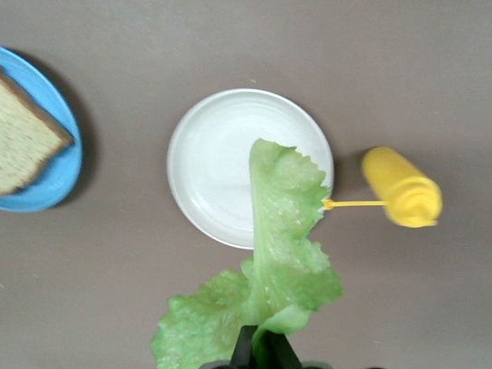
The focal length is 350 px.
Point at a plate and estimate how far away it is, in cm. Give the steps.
Location: (217, 132)
Endpoints: (180, 209), (306, 113)
Span in pixels = √((306 - 180)² + (209 - 113)²) = 158 px
Actual span ≈ 19.6 cm
Distance = focal length · actual span / span in pixels = 350 · 19.6 / 158 = 43.4 cm
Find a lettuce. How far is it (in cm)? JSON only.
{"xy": [287, 278], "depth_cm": 15.0}
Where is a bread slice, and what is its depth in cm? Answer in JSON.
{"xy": [30, 137], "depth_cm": 41.6}
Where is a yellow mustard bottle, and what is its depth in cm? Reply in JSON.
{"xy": [411, 196], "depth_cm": 29.8}
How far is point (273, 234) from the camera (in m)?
0.152
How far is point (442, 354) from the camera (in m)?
0.553
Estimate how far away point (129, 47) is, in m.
0.398
